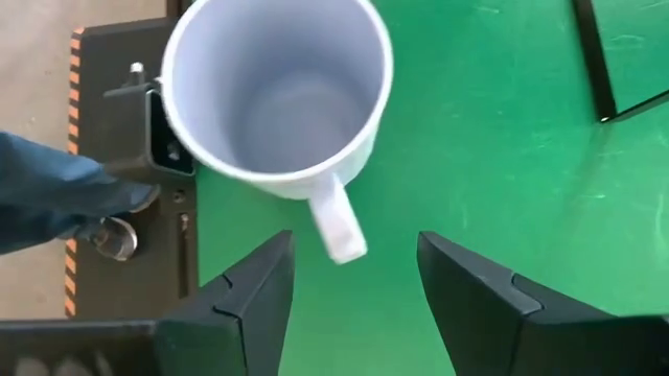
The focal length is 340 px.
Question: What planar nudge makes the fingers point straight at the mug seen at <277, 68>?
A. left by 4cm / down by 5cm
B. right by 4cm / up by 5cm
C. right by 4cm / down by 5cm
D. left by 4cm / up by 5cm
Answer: D

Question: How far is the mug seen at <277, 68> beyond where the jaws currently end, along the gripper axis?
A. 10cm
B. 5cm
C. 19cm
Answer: A

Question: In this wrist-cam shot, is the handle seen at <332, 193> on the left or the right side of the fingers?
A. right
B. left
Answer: B

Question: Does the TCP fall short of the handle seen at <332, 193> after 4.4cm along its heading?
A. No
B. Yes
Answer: A

